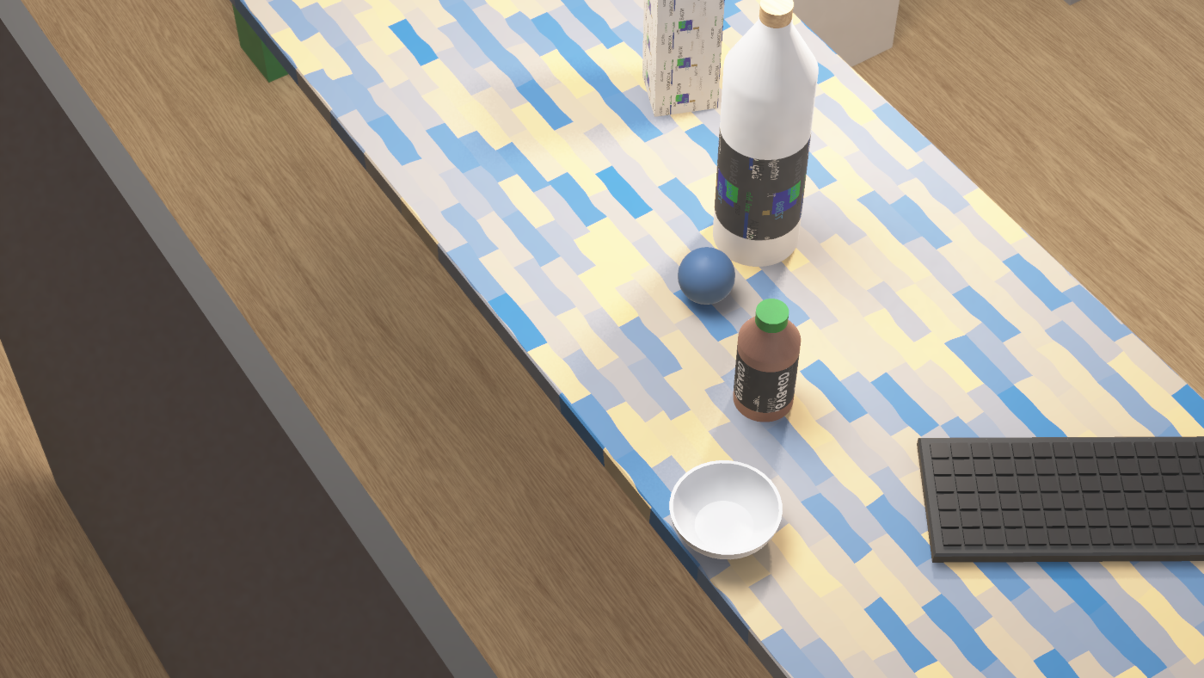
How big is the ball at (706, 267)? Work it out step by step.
True size ≈ 5.5 cm
Opposite edges: (706, 247), (706, 304)
Size in the image = 304 - 247 = 57 px
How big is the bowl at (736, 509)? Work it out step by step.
True size ≈ 10.1 cm
Opposite edges: (670, 509), (782, 509)
Size in the image = 782 - 670 = 112 px
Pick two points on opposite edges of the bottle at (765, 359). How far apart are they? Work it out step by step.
True size ≈ 5.6 cm
Opposite edges: (736, 357), (797, 363)
Size in the image = √((797 - 736)² + (363 - 357)²) = 61 px
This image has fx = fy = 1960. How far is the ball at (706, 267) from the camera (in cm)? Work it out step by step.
Depth = focal length · true size / size in the image = 1960 · 5.5 / 57 = 189.1 cm
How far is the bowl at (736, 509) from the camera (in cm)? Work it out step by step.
Depth = focal length · true size / size in the image = 1960 · 10.1 / 112 = 176.8 cm
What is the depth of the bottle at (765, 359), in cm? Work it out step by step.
Depth = focal length · true size / size in the image = 1960 · 5.6 / 61 = 179.9 cm
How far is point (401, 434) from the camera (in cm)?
290.3
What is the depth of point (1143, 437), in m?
1.823
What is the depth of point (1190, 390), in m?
1.875
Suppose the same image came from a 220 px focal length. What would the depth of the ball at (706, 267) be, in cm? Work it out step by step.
Depth = focal length · true size / size in the image = 220 · 5.5 / 57 = 21.2 cm
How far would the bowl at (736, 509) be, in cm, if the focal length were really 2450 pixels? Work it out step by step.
Depth = focal length · true size / size in the image = 2450 · 10.1 / 112 = 220.9 cm
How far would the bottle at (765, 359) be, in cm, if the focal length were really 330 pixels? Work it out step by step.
Depth = focal length · true size / size in the image = 330 · 5.6 / 61 = 30.3 cm
